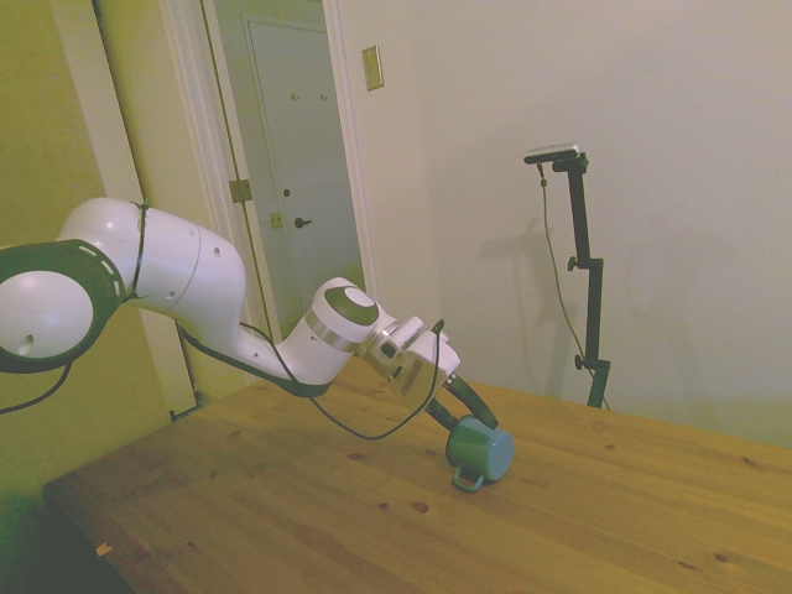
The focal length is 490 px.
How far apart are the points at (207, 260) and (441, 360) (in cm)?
34.5
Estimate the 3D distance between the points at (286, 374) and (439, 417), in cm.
27.0
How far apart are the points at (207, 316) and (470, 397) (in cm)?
39.1
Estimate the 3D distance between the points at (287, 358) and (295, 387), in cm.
4.5
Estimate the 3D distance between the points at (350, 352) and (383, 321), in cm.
8.8
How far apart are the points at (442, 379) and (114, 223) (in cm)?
46.3
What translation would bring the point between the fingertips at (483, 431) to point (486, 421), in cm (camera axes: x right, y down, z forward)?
-0.2, -2.6, -4.2
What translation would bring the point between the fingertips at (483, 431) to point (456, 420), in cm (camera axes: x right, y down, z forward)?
-3.7, -0.6, 4.3
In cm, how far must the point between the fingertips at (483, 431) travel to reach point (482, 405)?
6.0
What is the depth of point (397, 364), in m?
0.771
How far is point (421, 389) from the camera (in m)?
0.778
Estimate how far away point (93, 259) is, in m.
0.433
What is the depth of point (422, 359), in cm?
71.5
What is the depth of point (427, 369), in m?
0.726
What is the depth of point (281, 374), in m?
0.698
